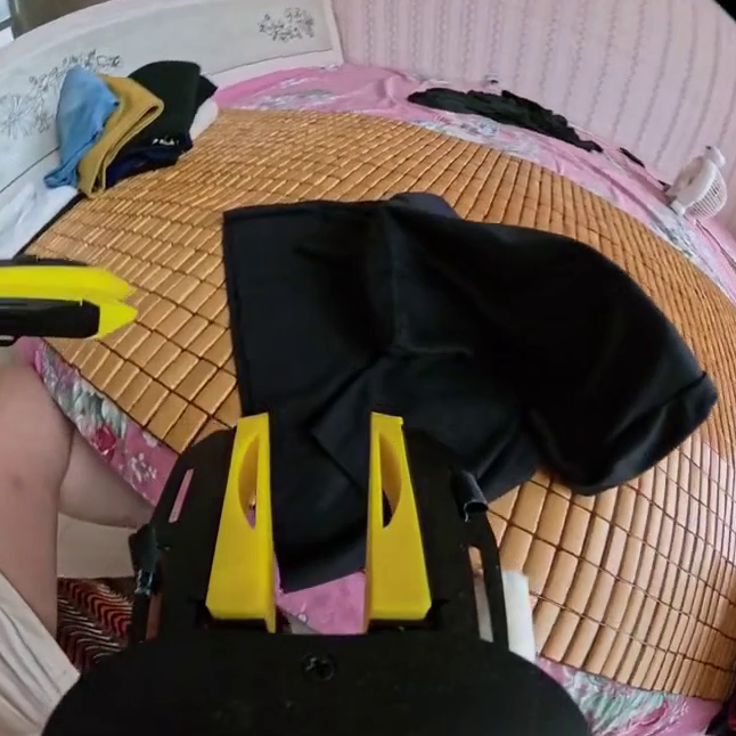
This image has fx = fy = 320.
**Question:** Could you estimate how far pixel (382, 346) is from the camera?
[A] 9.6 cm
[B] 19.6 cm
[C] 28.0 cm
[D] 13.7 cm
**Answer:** [C] 28.0 cm

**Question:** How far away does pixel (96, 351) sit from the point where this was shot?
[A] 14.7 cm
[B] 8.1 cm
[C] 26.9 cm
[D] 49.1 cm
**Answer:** [C] 26.9 cm

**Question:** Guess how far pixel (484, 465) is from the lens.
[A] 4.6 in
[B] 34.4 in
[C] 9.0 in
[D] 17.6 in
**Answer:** [C] 9.0 in

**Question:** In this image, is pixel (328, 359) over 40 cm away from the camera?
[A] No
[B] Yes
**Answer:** [A] No

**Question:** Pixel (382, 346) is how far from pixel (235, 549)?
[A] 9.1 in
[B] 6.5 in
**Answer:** [A] 9.1 in

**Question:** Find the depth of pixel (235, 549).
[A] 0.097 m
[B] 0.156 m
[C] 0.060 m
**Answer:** [C] 0.060 m

